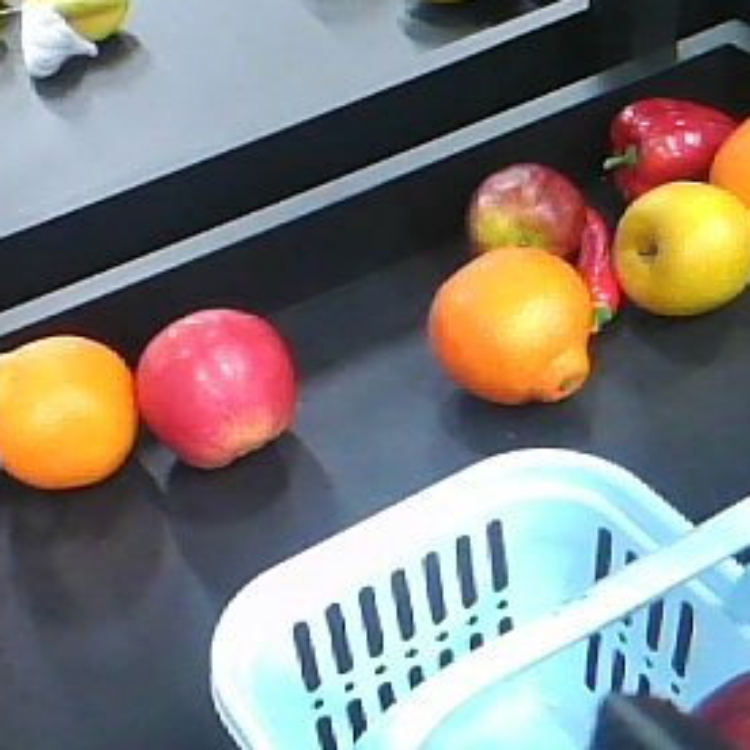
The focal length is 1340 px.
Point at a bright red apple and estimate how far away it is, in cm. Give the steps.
Position in the image: (216, 376)
Edges: (147, 421), (286, 346)
Span in pixels = sqrt((286 - 147)^2 + (421 - 346)^2) = 158 px
True span ≈ 9.2 cm
Distance = focal length * true span / span in pixels = 1340 * 9.2 / 158 = 78.0 cm
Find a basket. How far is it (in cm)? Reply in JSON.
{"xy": [395, 661], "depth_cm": 60.0}
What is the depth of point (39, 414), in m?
0.768
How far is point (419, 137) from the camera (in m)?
0.999
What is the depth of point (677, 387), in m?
0.797
